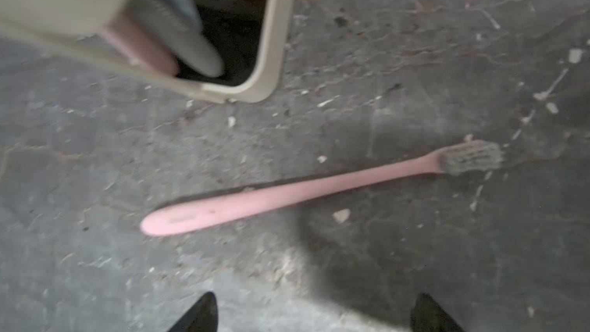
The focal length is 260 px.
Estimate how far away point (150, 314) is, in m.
0.158
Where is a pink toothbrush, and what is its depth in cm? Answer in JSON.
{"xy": [478, 155], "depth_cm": 11.3}
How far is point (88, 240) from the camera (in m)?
0.173
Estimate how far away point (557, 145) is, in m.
0.105
